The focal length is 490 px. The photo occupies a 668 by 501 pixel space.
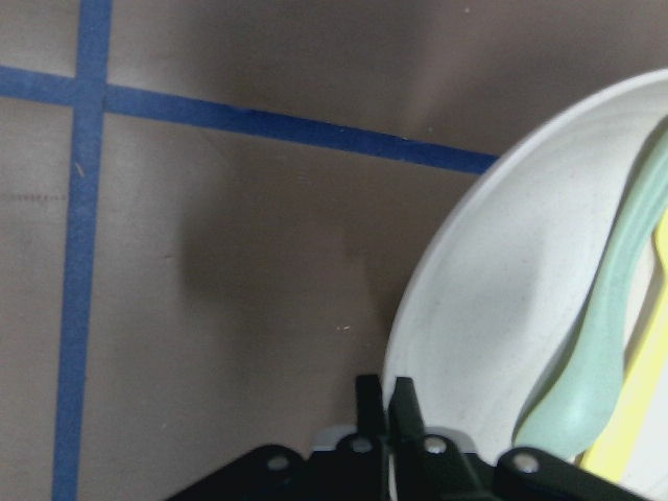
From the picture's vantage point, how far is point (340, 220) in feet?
0.758

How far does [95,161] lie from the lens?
0.194 meters

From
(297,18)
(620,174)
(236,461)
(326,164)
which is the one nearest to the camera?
(236,461)

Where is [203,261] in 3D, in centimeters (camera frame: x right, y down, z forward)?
(-6.2, 0.5, 21.8)

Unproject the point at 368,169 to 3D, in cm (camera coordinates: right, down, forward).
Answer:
(1.2, -3.8, 22.8)

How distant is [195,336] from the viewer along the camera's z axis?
0.743 feet

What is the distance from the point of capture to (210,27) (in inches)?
7.55

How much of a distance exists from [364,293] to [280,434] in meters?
0.087

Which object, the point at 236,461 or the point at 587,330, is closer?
the point at 236,461

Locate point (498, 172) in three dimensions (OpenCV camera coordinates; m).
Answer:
(0.052, -0.026, 0.162)

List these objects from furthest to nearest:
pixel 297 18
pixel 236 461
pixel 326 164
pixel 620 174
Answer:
pixel 326 164
pixel 297 18
pixel 620 174
pixel 236 461

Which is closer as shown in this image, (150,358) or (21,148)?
(21,148)

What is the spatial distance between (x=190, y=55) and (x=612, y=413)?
0.757ft

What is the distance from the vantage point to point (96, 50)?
0.183m

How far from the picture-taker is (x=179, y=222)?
0.688ft

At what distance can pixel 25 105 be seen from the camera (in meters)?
0.181

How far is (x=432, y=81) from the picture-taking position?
22.5 centimetres

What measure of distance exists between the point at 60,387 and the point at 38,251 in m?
0.063

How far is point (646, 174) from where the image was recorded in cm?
18.2

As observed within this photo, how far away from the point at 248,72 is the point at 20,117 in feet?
0.287

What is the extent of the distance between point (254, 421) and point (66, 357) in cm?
9.3

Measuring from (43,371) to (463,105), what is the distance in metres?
0.225

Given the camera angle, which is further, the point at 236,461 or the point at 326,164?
the point at 326,164
